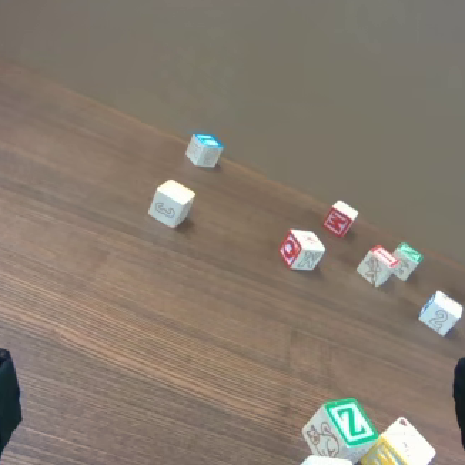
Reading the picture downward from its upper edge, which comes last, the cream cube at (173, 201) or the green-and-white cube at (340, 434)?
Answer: the green-and-white cube
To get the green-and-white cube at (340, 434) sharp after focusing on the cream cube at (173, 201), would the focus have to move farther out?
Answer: no
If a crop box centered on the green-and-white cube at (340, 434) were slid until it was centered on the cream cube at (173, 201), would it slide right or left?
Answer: left
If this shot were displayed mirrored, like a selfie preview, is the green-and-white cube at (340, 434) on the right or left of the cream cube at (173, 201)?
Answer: left
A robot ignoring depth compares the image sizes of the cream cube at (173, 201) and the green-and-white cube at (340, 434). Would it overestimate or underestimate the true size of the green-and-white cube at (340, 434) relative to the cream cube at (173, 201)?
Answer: overestimate
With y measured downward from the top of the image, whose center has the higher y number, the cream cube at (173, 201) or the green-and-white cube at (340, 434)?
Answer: the green-and-white cube
